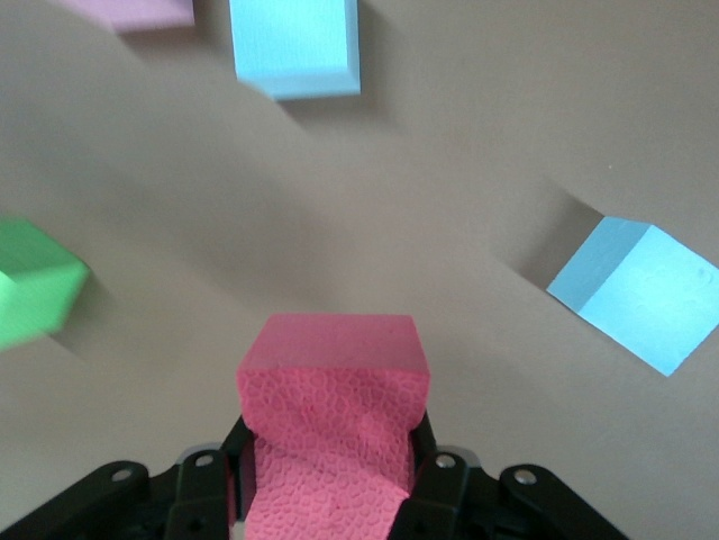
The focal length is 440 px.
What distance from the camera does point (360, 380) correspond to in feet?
0.42

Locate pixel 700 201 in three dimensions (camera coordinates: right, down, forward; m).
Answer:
(0.211, -0.045, 0.270)

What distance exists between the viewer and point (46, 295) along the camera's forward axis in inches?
11.91

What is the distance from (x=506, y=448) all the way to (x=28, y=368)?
38.1 cm

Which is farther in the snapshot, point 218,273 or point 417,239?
point 218,273

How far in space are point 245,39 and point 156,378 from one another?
0.25 meters

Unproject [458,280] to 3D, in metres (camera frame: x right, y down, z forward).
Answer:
(0.065, 0.004, 0.296)

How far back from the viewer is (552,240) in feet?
0.93

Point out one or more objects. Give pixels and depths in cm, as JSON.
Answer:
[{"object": "red cube", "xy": [333, 388], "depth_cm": 12.8}]

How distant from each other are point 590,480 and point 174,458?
1.051 ft

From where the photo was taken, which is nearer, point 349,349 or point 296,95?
point 349,349

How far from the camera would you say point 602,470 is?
31.1 cm

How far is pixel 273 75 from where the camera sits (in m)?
0.23

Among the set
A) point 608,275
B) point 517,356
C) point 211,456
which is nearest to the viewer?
point 211,456

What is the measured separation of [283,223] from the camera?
11.91 inches

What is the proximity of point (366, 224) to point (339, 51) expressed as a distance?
111 mm

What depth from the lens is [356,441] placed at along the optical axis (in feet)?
0.44

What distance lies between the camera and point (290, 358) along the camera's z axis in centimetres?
13.3
